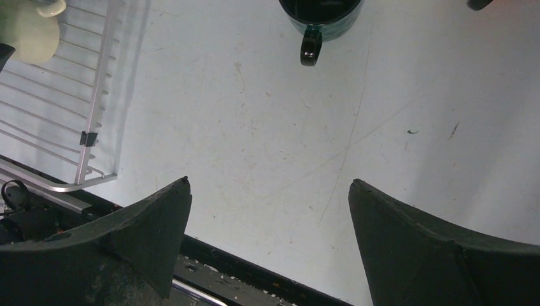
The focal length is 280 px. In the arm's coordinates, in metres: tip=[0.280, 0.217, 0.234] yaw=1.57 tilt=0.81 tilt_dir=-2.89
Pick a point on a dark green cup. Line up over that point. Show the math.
Dark green cup: at (328, 27)
Going straight down, the gripper lands at: (312, 146)
Gap right in the image ~ 0.022 m
Gap up in the image ~ 0.126 m
Image right, in the arm's axes = (cos(yaw), sin(yaw)) = (cos(1.57), sin(1.57)) = (0.001, 1.000)
Image up, in the arm's axes = (-sin(yaw), cos(yaw)) = (-1.000, 0.001)
Move = gap right * image right + gap up * image up = 0.022 * (0.001, 1.000) + 0.126 * (-1.000, 0.001) = (-0.126, 0.022) m
Goal = tip + move = (0.280, 0.217) + (-0.126, 0.022) = (0.154, 0.239) m
Distance to move = sqrt((-0.126)**2 + 0.022**2) = 0.128 m
Lined up already (within 0.02 m)? 0.128 >= 0.02, so no
